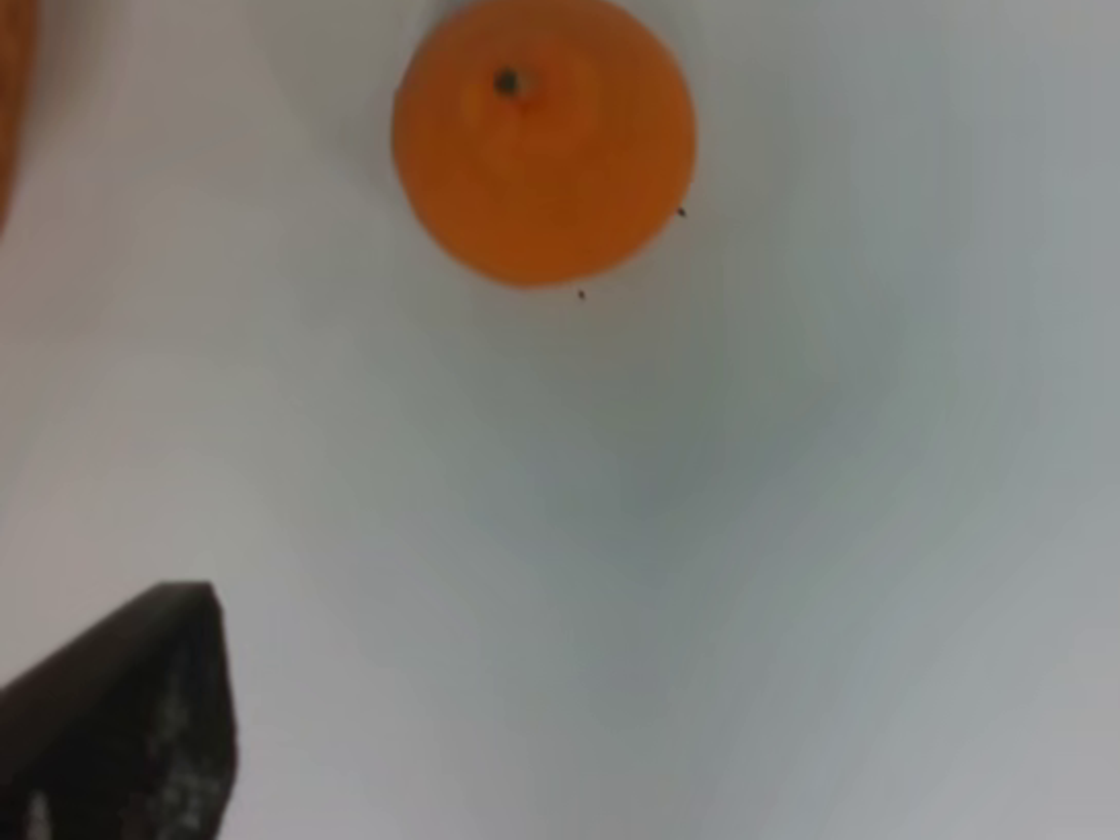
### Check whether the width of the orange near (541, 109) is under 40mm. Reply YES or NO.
NO.

